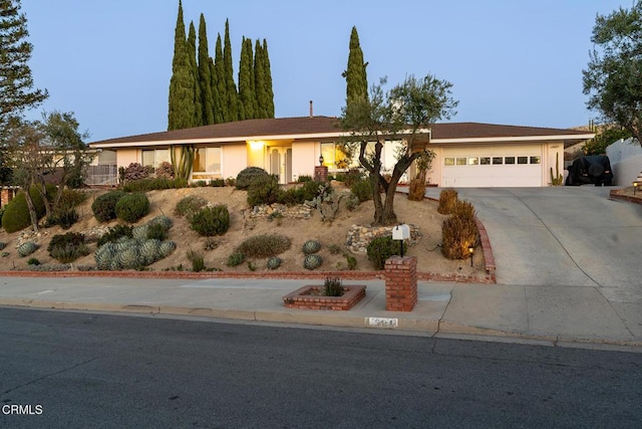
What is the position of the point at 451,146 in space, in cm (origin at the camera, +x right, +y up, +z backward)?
(704, 367, -2720)

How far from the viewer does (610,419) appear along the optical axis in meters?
4.54

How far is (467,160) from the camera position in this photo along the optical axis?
2727 centimetres

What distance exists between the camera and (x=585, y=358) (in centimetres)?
644

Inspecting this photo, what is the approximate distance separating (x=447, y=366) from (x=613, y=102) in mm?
12969

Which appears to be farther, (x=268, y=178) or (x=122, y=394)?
(x=268, y=178)

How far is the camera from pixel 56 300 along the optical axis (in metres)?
12.0

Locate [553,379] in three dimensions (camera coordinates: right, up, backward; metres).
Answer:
(2.59, -1.83, -5.64)

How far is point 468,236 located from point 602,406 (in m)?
8.20

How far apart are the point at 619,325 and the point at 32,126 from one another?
76.2ft

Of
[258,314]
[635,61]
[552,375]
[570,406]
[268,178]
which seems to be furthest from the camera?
[268,178]

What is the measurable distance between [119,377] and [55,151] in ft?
63.6

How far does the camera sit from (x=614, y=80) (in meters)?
14.8

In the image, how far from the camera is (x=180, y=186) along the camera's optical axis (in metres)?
23.6

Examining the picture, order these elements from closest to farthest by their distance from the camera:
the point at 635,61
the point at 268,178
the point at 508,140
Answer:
the point at 635,61, the point at 268,178, the point at 508,140

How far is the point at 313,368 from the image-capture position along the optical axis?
246 inches

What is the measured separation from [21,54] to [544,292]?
31.8 meters

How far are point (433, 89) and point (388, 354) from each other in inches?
362

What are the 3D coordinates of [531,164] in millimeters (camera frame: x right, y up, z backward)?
(11102, 2650, -26719)

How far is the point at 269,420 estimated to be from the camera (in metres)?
4.70

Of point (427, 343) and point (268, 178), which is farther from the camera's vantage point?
point (268, 178)

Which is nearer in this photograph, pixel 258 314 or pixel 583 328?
pixel 583 328

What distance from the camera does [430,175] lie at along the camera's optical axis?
2734cm
